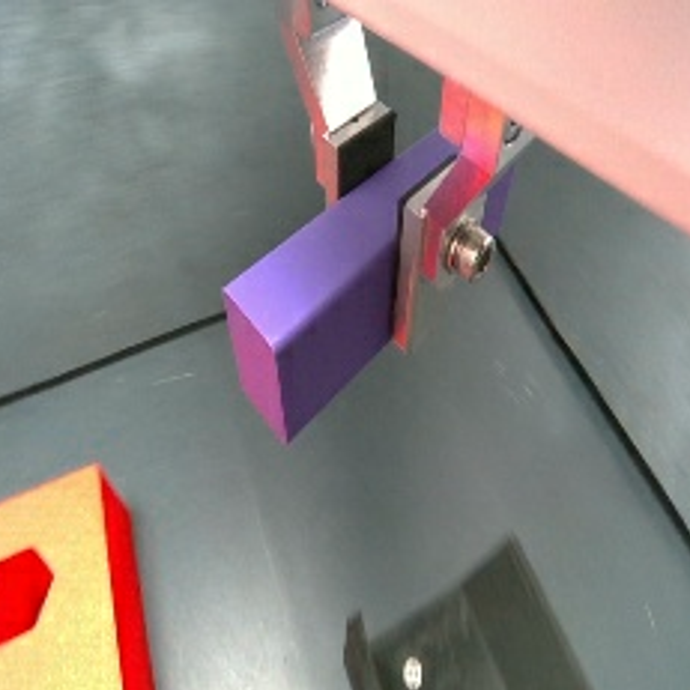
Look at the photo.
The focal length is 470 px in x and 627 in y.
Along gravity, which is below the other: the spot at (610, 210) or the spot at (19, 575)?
the spot at (19, 575)
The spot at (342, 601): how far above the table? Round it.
approximately 0 cm
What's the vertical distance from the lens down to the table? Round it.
approximately 29 cm
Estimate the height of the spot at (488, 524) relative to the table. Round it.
approximately 0 cm
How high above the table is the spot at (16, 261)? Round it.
approximately 5 cm
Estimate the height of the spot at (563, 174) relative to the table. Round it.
approximately 5 cm
